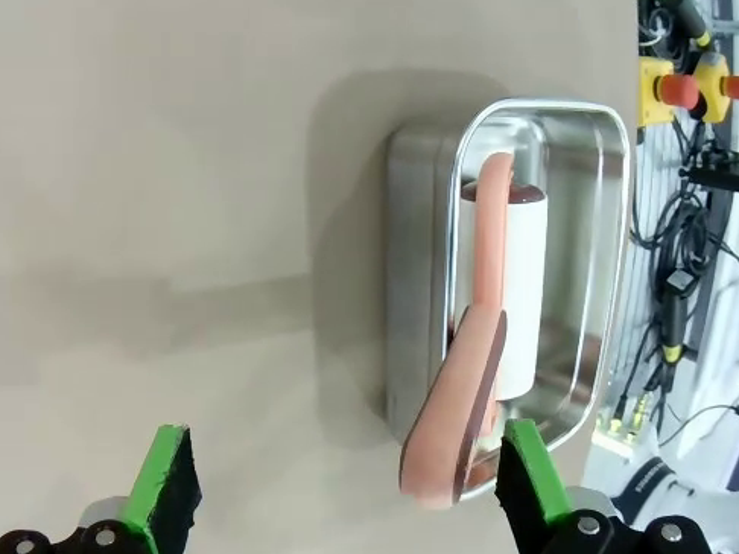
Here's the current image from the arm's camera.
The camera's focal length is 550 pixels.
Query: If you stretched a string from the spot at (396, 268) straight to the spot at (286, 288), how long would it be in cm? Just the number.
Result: 5.0
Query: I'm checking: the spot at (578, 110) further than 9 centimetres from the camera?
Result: Yes
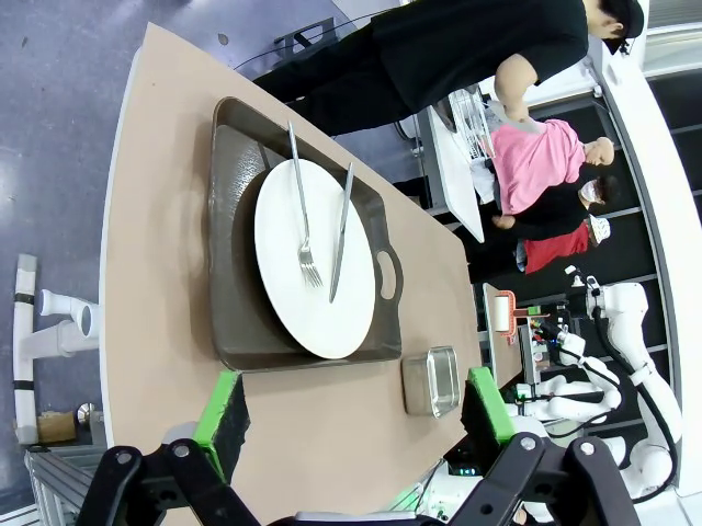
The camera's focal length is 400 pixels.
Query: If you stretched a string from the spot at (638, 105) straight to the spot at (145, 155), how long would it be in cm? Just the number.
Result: 399.2
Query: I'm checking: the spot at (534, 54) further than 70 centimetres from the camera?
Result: Yes
